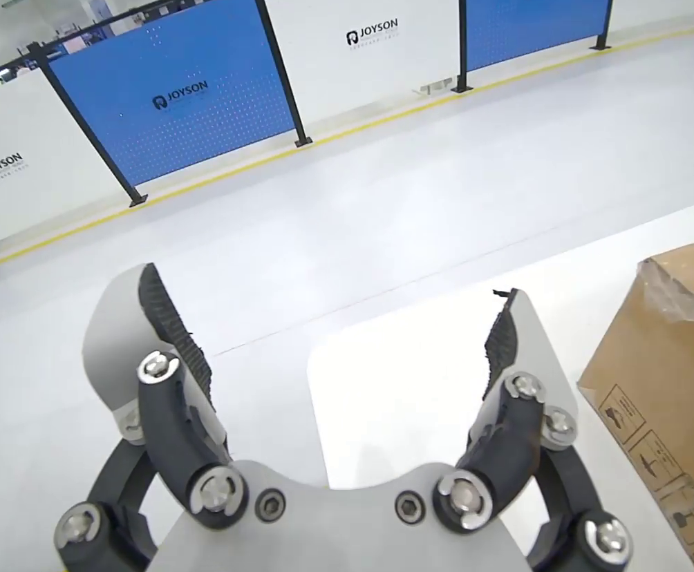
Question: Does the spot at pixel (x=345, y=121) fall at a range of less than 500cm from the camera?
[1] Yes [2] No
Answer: 1

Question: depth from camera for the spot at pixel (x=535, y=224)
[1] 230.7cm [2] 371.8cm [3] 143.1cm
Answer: 3

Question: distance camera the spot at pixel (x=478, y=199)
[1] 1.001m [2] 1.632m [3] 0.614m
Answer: 2

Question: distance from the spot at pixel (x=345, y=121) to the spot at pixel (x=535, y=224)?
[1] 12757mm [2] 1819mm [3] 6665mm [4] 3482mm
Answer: 2

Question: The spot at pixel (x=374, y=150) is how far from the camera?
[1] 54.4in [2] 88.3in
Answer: 2

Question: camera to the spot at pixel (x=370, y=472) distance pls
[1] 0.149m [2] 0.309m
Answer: 2

